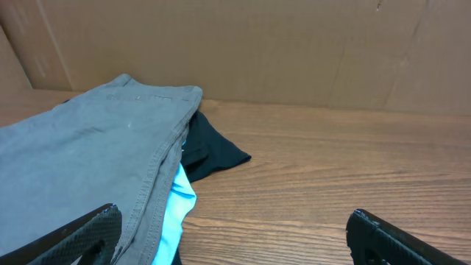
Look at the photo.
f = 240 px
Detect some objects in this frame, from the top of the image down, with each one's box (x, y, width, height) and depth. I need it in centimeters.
gray cloth: [0, 74, 202, 190], 34.5 cm
black cloth: [172, 110, 79, 155], 39.9 cm
light blue cloth: [152, 163, 44, 102], 31.3 cm

